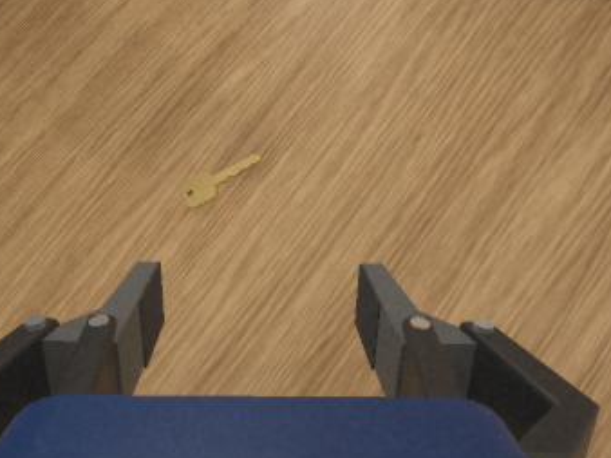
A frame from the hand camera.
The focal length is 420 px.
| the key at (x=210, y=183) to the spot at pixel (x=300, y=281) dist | 7.7 cm |
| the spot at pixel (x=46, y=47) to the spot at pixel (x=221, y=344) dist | 29.0 cm |
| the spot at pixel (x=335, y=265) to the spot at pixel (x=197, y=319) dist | 7.5 cm |
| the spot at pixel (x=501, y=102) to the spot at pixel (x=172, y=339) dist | 20.5 cm |
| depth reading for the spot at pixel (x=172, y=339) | 21.6 cm |
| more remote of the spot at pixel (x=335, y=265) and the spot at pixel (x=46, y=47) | the spot at pixel (x=46, y=47) |
